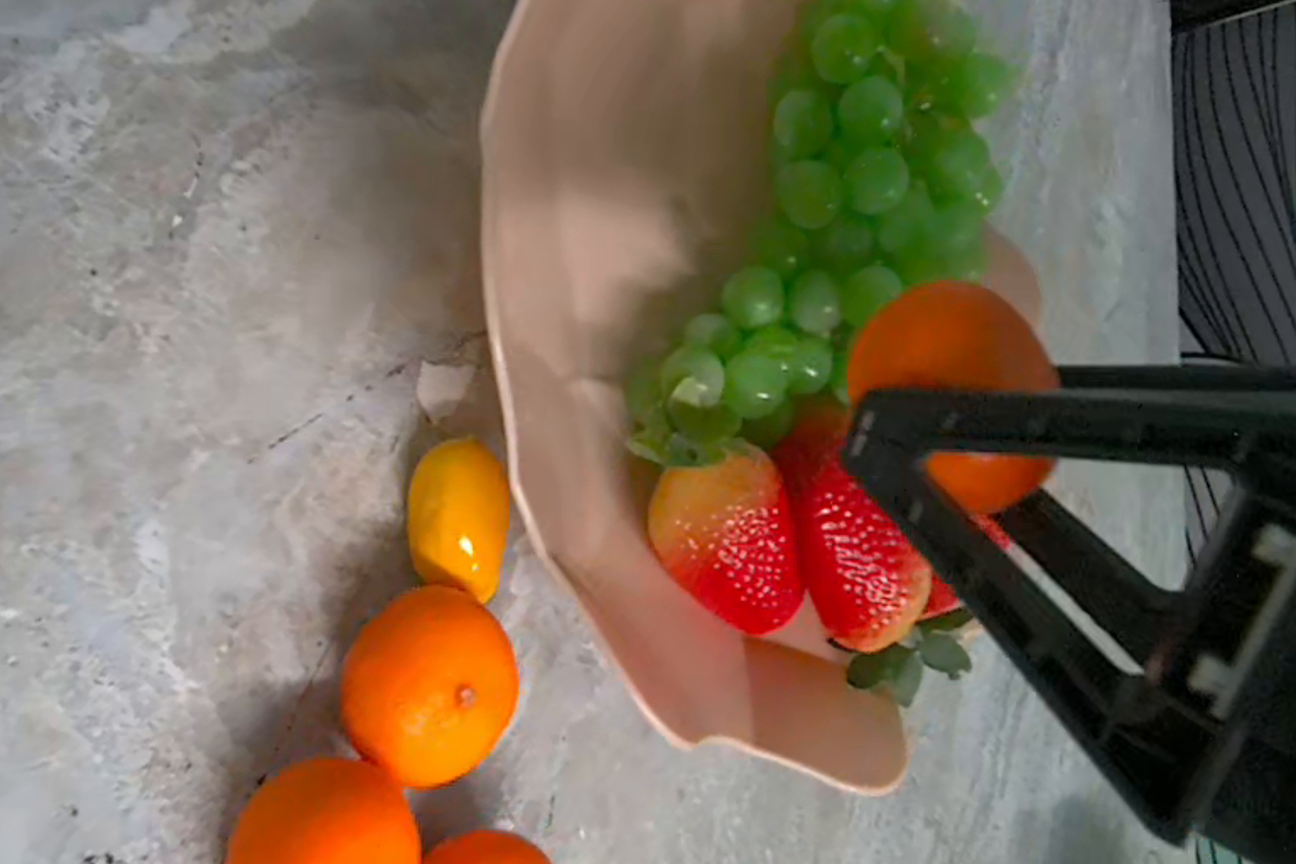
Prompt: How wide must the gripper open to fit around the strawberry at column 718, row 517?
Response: Something like 3.7 centimeters.

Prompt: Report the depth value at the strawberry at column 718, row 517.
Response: About 30.8 centimeters.

